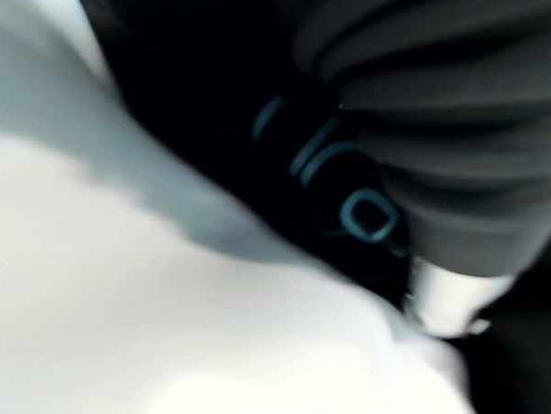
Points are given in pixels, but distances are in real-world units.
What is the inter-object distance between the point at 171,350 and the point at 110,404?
0.01 metres

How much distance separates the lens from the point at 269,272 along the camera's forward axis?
0.237 ft

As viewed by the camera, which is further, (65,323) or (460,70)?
(65,323)

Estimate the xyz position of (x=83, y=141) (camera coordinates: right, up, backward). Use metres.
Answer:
(-0.045, 0.015, -0.068)

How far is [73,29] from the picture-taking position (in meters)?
0.08

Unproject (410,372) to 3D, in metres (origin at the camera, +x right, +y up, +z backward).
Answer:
(0.043, -0.053, -0.085)

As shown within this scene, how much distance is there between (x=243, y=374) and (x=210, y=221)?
3.7 cm

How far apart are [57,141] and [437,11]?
0.08m

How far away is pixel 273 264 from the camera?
0.07m

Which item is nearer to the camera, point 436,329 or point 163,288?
point 163,288

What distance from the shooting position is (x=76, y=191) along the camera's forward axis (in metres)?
0.06

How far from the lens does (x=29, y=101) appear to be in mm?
65

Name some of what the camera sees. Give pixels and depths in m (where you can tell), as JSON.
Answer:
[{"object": "dark cover", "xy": [443, 124], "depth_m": 0.042}, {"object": "black cloth", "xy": [216, 97]}, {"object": "white sheet", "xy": [125, 307], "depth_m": 0.058}]

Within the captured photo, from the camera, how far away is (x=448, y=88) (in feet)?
0.13

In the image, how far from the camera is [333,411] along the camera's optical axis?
60 millimetres

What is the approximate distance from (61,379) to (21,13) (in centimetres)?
8.8

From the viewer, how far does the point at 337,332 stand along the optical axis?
70mm

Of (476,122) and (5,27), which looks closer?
(476,122)
